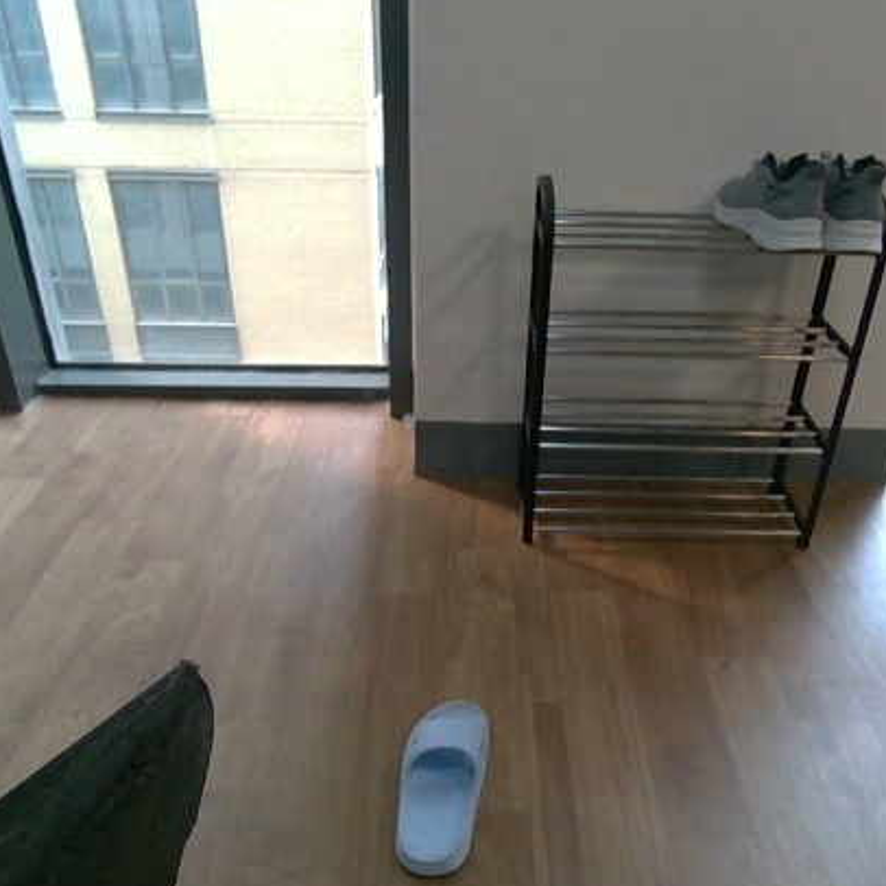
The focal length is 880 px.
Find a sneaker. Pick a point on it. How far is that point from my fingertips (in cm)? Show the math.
Where the fingertips would meet: pixel (556, 693), depth ≈ 10.2 cm
Sneaker: pixel (769, 204), depth ≈ 120.4 cm
Forward = object depth - fingertip depth = 120.4 - 10.2 = 110.2 cm
Right of the fingertips ≈ 39.2 cm
Down from the fingertips ≈ -44.5 cm
Distance = √(forward² + right² + down²) = √(110.2² + 39.2² + (-44.5)²) = 125.1 cm
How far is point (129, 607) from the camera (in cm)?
120.2
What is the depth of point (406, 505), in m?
1.425
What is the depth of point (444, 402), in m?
1.484
